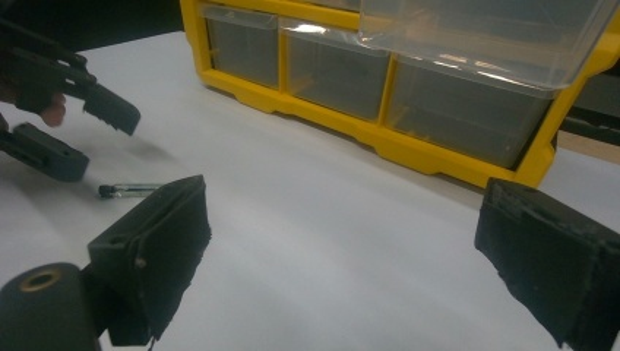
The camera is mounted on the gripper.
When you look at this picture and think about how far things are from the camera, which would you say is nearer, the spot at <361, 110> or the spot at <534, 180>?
spot at <534, 180>

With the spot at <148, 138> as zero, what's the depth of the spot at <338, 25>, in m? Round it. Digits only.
-0.05

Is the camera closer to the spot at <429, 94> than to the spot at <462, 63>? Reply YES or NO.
NO

